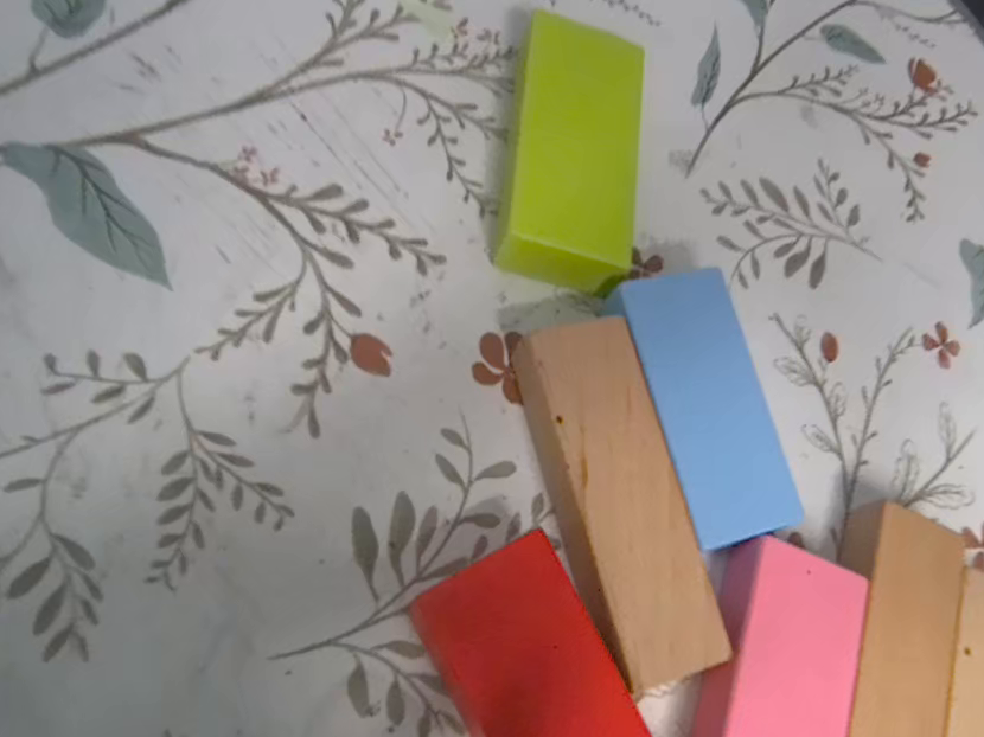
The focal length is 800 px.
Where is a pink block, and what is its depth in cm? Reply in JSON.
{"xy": [773, 700], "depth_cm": 16.8}
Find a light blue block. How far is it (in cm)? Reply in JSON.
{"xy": [734, 473], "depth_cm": 17.9}
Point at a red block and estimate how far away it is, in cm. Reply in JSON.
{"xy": [529, 671], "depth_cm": 15.4}
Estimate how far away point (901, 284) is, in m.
0.229
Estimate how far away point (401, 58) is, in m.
0.196
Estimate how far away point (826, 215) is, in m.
0.227
